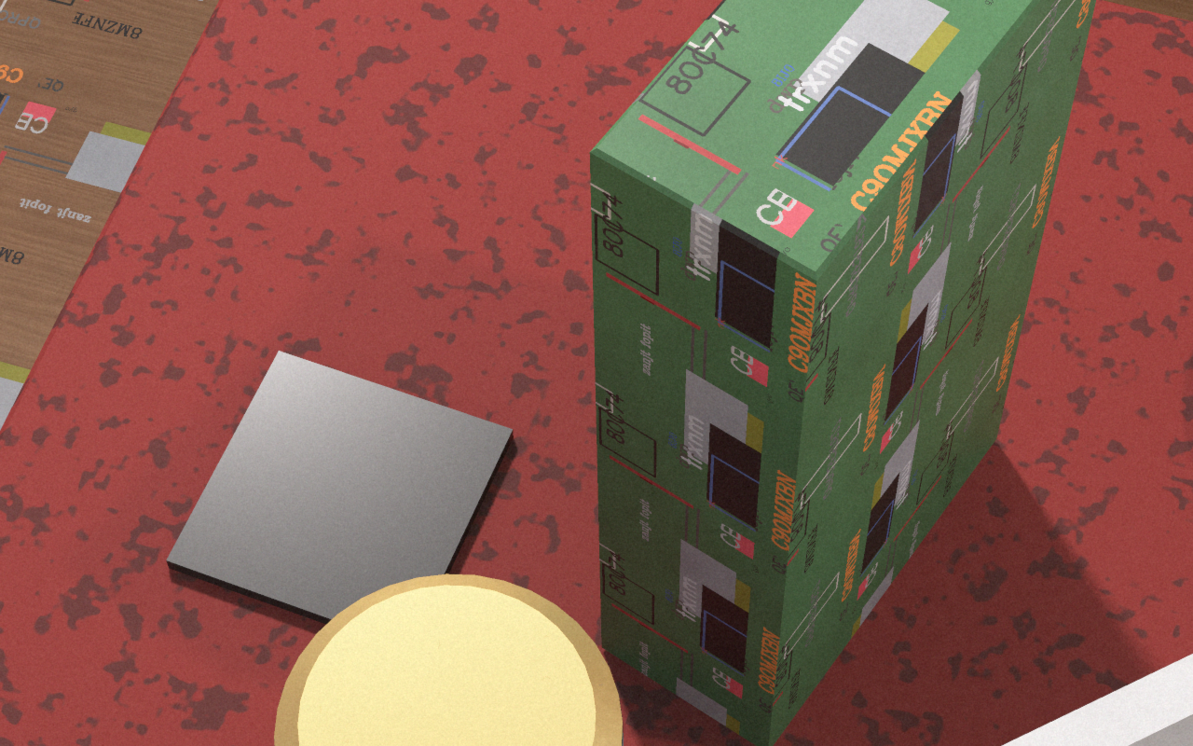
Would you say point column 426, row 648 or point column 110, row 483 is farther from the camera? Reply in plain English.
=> Point column 110, row 483 is further.
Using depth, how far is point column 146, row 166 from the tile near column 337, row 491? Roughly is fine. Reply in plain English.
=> It comes to 102 mm.
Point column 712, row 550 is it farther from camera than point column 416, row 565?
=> No.
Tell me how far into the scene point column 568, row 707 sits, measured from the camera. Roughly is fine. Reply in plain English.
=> I'd estimate 405 mm.
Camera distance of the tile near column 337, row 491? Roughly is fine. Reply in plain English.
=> Estimated at 575 mm.
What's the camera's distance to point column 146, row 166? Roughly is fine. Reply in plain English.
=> 625 mm or so.
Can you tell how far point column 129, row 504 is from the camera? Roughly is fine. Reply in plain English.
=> 578 mm.
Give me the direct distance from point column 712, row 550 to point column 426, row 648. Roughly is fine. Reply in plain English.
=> Approximately 92 mm.
